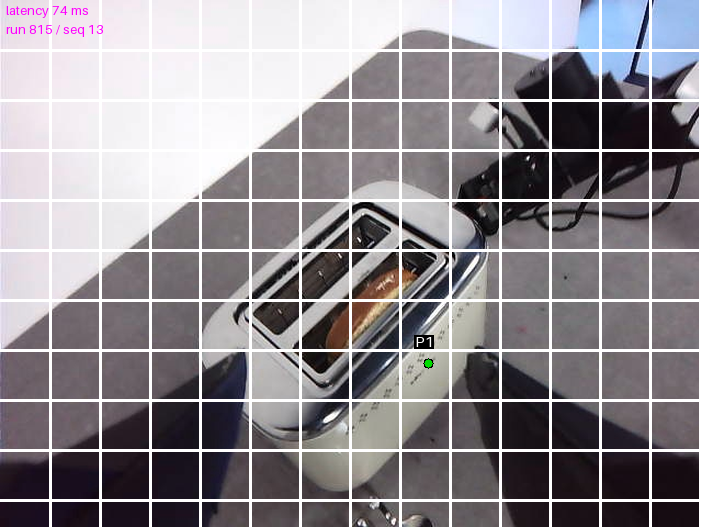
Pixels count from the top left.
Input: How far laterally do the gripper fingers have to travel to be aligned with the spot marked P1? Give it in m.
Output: Right: 0.059m.
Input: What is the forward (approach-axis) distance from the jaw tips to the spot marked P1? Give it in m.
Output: Roughly 0.252m.
